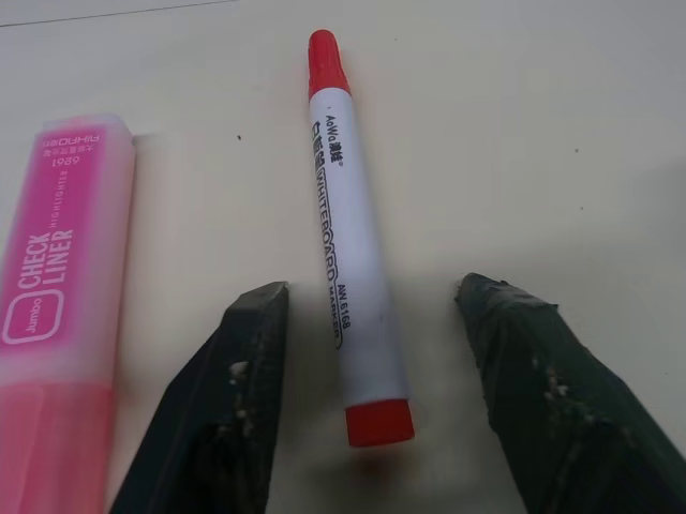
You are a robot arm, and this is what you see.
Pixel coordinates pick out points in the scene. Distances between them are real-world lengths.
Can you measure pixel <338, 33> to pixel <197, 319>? Around 0.118 metres.
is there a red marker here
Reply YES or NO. YES.
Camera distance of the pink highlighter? Around 0.093 metres.
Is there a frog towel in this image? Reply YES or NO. NO.
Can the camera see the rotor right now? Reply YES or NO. NO.
